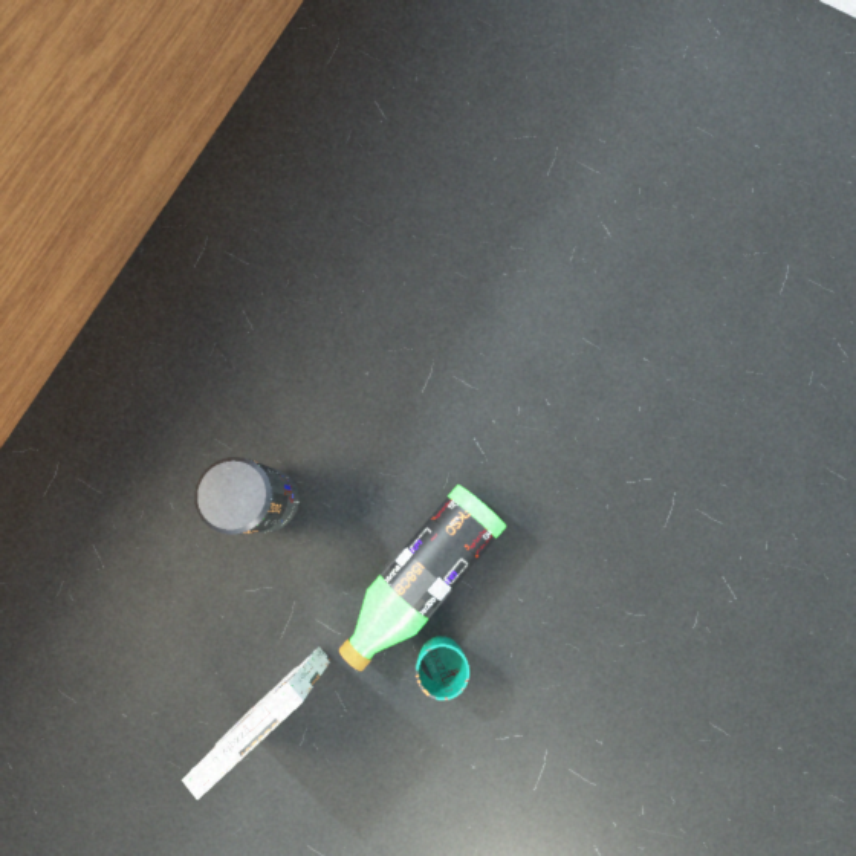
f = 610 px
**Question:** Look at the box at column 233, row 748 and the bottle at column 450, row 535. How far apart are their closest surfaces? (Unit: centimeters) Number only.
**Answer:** 2

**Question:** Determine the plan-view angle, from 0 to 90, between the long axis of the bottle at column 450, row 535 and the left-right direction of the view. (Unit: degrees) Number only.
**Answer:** 49

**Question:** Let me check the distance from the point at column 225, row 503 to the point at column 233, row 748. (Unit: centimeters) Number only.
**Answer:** 19

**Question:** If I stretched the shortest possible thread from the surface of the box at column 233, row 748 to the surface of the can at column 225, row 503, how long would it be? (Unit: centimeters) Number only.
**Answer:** 12

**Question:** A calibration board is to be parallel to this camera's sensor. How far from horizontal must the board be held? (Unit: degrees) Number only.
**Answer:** 9

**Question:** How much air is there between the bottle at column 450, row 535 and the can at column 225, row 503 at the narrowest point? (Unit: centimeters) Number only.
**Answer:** 11

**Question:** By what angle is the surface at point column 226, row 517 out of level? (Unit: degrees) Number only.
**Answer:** 0

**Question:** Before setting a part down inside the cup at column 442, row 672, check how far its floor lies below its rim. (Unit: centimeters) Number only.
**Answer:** 5

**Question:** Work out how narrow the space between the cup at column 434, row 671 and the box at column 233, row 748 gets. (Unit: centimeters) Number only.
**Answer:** 9

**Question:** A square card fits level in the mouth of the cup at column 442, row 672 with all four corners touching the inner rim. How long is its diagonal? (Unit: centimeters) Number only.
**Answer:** 5

